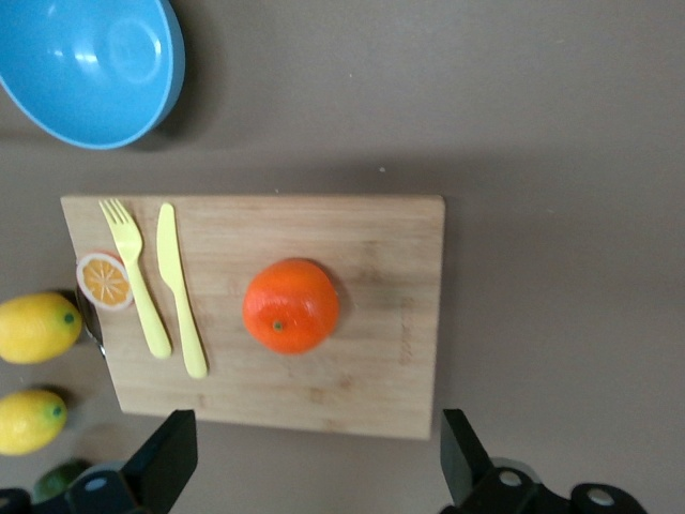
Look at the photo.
[request] The cutting board at (365, 382) is smaller than the orange at (291, 305) in real life: false or true?
A) true B) false
[reply] B
[request] If an opening were sized for the cutting board at (365, 382) but the orange at (291, 305) needed to pass through, would it be too wide or too narrow?
A) too wide B) too narrow
[reply] A
